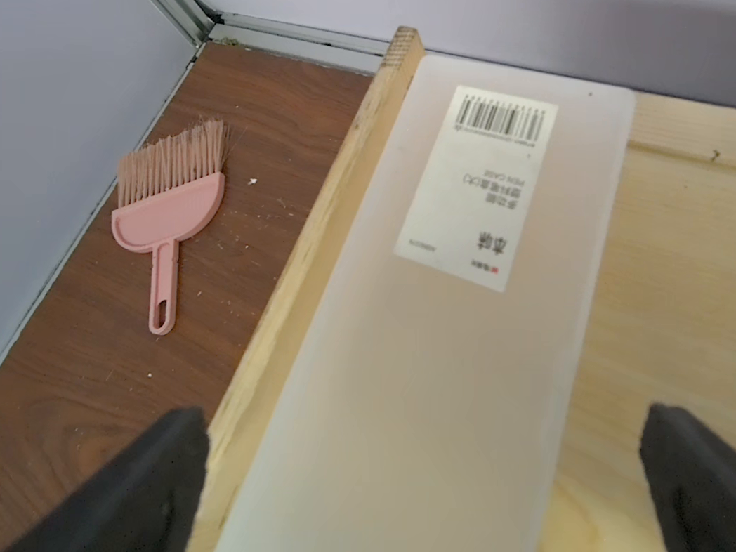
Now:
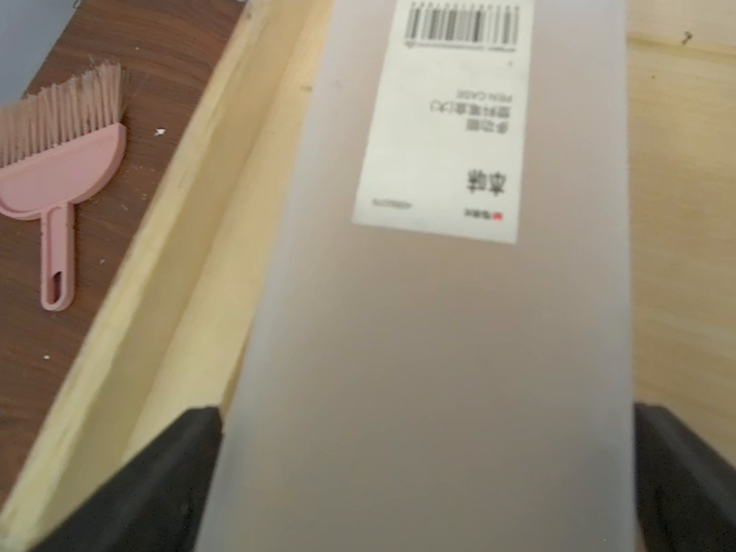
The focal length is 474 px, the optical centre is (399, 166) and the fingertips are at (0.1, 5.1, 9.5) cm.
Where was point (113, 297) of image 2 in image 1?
[266, 320]
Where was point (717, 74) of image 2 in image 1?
out of view
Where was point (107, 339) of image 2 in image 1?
[264, 347]
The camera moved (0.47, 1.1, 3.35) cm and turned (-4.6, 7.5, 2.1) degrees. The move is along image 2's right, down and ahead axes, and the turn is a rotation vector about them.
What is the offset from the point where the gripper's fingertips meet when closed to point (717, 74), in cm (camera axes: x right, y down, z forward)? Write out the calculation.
Match in image 1: out of view, so can't triangulate
Depth ≈ 12.4 cm
Right of the camera = (x - centre x) * depth / focal length = (717 - 399) * 12.4 / 474 = 8.3 cm
Down from the camera = (y - centre y) * depth / focal length = (74 - 166) * 12.4 / 474 = -2.4 cm
From the fingertips = (right, down, depth) - fingertips = (8.3, -2.4, 12.4) - (0.1, 5.1, 9.5) = (8.2, -7.5, 2.9) cm
Would the fingertips close on that exact spot? no
